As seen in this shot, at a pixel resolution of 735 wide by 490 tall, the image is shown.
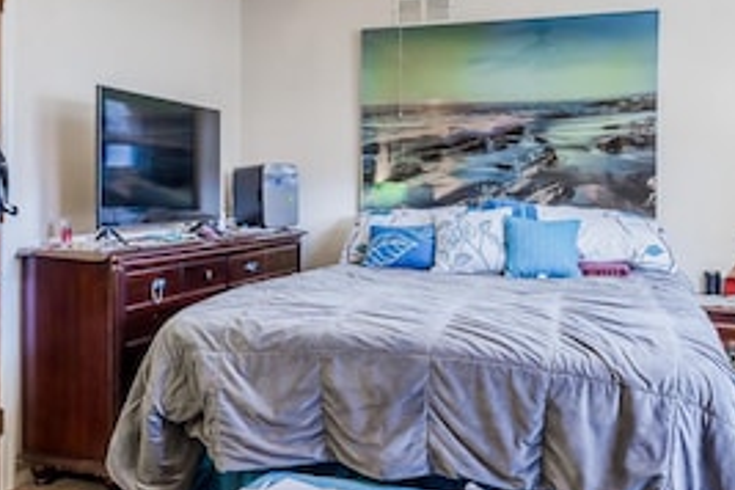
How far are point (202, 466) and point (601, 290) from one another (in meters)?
1.64

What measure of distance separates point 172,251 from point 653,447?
2067 mm

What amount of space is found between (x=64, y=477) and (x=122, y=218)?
110 cm

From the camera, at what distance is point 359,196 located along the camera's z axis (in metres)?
4.53

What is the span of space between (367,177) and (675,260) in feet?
5.73

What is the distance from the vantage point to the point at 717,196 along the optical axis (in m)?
3.97

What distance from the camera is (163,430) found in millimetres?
2226

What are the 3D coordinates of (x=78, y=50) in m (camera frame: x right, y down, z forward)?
(-1.32, -0.89, 3.30)

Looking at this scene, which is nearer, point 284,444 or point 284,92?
point 284,444

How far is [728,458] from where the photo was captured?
1.81m

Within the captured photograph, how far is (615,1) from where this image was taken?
4.04 metres

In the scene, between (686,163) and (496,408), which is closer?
(496,408)

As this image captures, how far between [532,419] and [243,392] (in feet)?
2.56

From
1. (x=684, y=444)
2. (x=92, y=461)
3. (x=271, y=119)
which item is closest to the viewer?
(x=684, y=444)

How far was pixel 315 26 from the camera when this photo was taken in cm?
457

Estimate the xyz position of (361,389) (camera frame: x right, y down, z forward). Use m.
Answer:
(-0.02, 0.38, 2.04)

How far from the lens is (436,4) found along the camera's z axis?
4.30m

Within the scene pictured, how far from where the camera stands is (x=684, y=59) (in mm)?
3966

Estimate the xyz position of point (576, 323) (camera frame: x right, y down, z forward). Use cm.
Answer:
(60, 22, 222)

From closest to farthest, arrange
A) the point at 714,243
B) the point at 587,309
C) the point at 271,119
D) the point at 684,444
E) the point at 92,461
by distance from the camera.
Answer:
the point at 684,444 → the point at 587,309 → the point at 92,461 → the point at 714,243 → the point at 271,119

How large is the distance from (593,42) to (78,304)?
2925mm

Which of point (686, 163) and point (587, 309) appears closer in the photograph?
point (587, 309)

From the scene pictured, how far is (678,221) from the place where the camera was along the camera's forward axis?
403 centimetres
